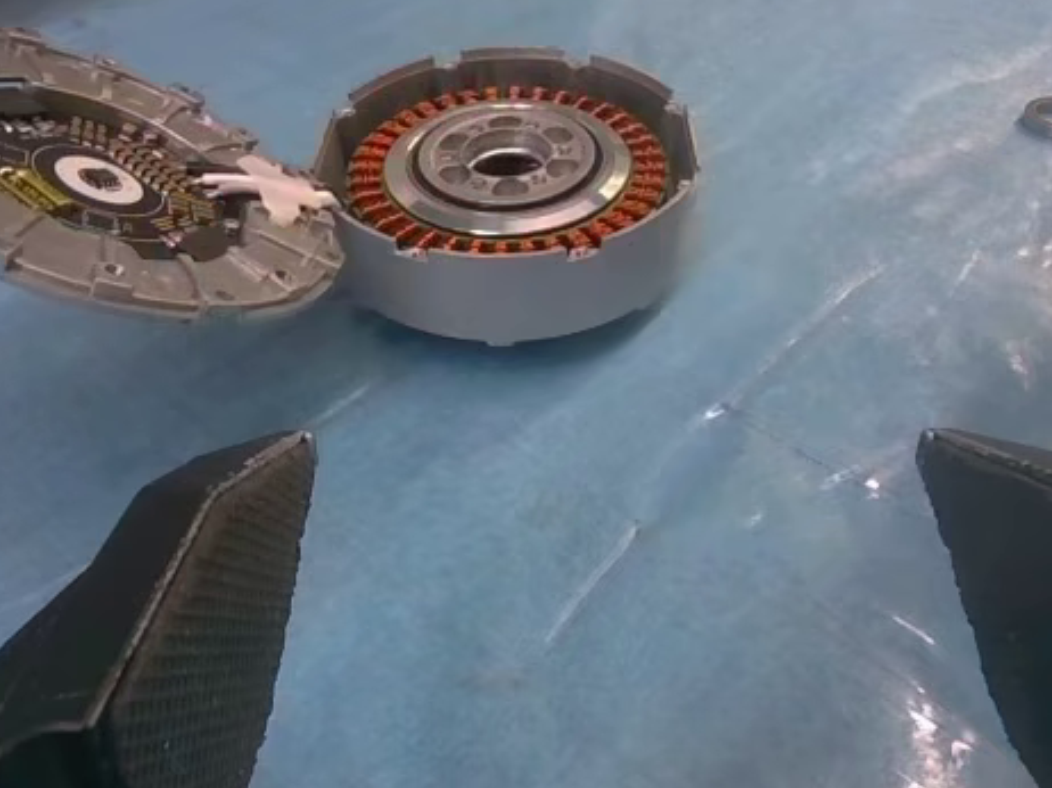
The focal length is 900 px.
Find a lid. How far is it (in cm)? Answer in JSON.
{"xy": [17, 146], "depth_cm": 16.1}
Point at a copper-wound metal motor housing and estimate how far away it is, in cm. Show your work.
Pixel: (511, 181)
Opposite edges: (337, 223), (696, 163)
Size in the image = sqrt((696 - 337)^2 + (223 - 163)^2) = 364 px
True size ≈ 8.5 cm
Depth = focal length * true size / size in the image = 900 * 8.5 / 364 = 21.0 cm
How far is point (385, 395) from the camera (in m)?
0.21
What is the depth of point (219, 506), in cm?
7.9
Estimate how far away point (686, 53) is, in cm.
31.9
